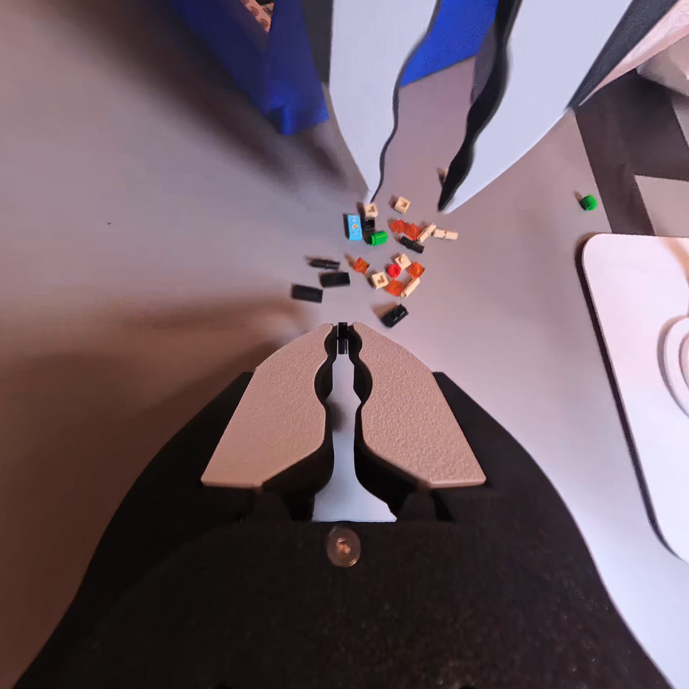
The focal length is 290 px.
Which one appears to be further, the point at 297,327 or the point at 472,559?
the point at 297,327

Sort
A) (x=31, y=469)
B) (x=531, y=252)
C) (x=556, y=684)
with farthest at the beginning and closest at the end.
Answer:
(x=531, y=252) → (x=31, y=469) → (x=556, y=684)

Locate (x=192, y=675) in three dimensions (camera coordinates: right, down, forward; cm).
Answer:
(-2.0, 4.3, 3.7)

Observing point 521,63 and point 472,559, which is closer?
point 472,559

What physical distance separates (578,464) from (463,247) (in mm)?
156

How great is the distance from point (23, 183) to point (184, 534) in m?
0.20

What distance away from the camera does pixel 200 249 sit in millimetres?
159

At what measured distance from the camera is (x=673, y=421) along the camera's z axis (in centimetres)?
19.8

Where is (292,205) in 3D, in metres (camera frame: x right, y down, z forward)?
(-0.032, -0.085, 0.177)

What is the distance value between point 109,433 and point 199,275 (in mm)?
86

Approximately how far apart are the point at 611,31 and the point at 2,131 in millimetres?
260

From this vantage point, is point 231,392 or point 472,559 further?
point 231,392

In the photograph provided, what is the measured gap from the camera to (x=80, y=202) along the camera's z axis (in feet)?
0.49

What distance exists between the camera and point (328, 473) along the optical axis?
0.08 m

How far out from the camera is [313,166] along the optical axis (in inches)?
7.35

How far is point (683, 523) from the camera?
0.595 ft

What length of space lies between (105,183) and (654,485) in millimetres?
371

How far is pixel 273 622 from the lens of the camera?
0.04m

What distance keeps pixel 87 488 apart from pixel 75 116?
0.20m

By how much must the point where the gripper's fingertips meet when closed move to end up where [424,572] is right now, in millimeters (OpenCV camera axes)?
(13, 45, -98)

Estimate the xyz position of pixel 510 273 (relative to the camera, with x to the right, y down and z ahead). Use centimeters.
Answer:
(11.6, -5.0, 20.2)

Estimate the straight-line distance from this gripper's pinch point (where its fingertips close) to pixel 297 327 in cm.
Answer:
3.1

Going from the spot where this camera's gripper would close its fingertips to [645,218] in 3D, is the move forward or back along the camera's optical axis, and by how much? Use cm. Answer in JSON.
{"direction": "forward", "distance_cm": 10.2}

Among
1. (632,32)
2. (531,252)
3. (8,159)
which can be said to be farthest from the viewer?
(531,252)

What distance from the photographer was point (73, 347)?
13.5 centimetres

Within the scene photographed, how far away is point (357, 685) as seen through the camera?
0.120 feet

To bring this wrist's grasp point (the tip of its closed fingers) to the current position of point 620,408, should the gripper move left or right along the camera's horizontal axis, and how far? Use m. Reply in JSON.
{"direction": "right", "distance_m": 0.187}
